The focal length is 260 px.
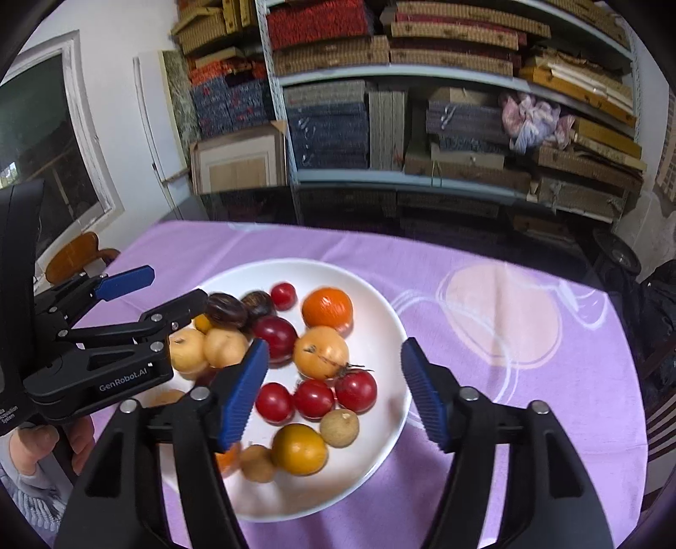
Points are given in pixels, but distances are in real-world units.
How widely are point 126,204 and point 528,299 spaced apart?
1.617 metres

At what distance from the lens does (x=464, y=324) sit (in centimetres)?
23.8

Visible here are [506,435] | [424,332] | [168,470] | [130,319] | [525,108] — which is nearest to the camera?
[506,435]

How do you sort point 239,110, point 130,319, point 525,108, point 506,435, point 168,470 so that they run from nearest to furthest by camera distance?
point 506,435
point 168,470
point 130,319
point 525,108
point 239,110

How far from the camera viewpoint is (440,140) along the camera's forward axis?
0.960m

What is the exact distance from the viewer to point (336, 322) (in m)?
0.213

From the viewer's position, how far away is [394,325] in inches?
8.10

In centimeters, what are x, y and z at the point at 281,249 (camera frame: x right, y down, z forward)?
(-7.7, -4.2, 37.4)

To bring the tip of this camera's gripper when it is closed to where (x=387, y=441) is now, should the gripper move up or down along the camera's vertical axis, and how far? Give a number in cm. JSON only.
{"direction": "down", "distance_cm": 6.7}

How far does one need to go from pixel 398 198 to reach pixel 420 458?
124.9 centimetres

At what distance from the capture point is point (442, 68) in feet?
2.406

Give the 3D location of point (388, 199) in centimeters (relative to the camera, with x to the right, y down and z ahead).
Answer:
(27.7, -40.1, 126.9)

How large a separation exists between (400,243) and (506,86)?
3.436ft

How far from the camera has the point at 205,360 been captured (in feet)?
0.700

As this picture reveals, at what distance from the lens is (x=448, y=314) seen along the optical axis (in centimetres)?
25.0

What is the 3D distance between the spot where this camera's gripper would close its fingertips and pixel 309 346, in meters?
0.066

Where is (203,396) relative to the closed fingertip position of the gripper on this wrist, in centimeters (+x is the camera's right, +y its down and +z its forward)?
(-4.3, 0.1, -6.0)

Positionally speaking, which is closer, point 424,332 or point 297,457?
point 297,457

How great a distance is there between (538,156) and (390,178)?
28.31 inches

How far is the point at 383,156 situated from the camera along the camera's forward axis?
3.738 ft

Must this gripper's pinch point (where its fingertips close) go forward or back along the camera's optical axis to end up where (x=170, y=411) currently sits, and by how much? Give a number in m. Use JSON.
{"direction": "back", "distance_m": 0.066}

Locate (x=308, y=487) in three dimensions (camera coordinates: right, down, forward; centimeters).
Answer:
(-1.7, 14.3, 13.5)

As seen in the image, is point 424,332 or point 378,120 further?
point 378,120

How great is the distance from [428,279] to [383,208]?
1.093m

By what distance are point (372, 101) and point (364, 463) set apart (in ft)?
4.082

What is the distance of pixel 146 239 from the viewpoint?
488mm
